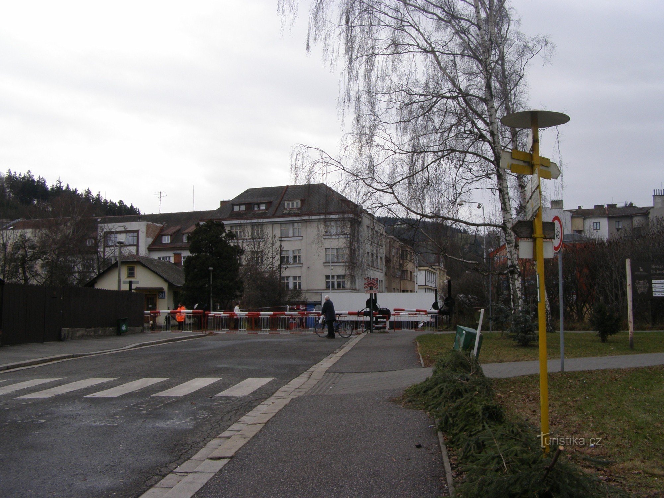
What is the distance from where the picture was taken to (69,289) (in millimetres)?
22562

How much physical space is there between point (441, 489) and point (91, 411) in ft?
17.8

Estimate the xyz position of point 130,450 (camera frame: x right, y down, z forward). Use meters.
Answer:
(-2.06, 2.07, 5.99)

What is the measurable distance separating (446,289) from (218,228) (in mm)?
21682

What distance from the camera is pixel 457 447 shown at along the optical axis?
562 centimetres

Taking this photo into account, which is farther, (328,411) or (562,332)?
(562,332)

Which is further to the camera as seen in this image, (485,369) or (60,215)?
(60,215)

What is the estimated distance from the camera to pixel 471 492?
3.80 m

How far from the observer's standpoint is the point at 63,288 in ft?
72.3

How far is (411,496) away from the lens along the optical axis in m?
4.41

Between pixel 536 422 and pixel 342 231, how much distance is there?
12.1m

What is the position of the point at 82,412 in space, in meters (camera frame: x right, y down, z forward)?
(-3.40, 2.23, 7.95)

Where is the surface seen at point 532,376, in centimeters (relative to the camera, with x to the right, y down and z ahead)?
(337, 215, 985)

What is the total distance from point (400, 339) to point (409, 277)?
59121 millimetres

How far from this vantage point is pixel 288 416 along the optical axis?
24.8 feet

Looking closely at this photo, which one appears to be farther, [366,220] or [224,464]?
[366,220]

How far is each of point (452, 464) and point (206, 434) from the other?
299 centimetres

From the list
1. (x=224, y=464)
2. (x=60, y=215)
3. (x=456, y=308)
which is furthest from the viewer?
(x=60, y=215)

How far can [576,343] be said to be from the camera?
16312 millimetres

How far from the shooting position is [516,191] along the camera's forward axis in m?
19.6

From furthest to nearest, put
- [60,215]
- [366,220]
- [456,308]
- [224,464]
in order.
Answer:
[60,215]
[456,308]
[366,220]
[224,464]

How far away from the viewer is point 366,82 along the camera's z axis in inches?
723

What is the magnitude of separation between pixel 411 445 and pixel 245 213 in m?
69.4
